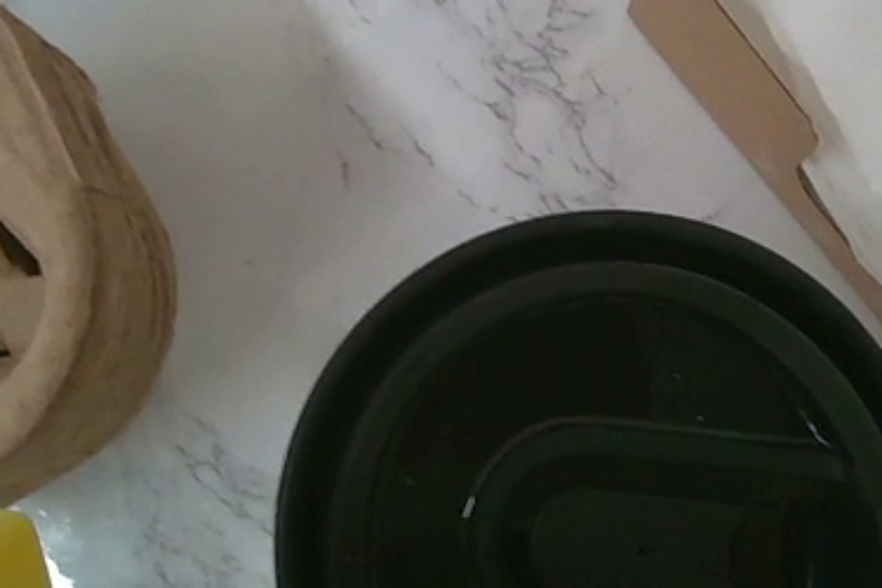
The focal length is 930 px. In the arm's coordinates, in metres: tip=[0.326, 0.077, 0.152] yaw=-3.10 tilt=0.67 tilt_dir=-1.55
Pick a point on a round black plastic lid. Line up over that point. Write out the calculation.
Round black plastic lid: pixel (612, 492)
Where the gripper would land: (496, 524)
Gap right in the image ≈ 0.015 m
Gap up in the image ≈ 0.003 m
Image right, in the arm's axes = (cos(yaw), sin(yaw)) = (cos(-3.10), sin(-3.10)) = (-0.999, -0.042)
Image up, in the arm's axes = (-sin(yaw), cos(yaw)) = (0.042, -0.999)
Move = gap right × image right + gap up × image up = 0.015 × (-0.999, -0.042) + 0.003 × (0.042, -0.999) = (-0.015, -0.004) m
Target = tip + move = (0.326, 0.077) + (-0.015, -0.004) = (0.311, 0.073) m
Distance to move = √((-0.015)² + (-0.004)²) = 0.016 m
Already lined up (within 0.02 m)? 0.016 < 0.02, so yes
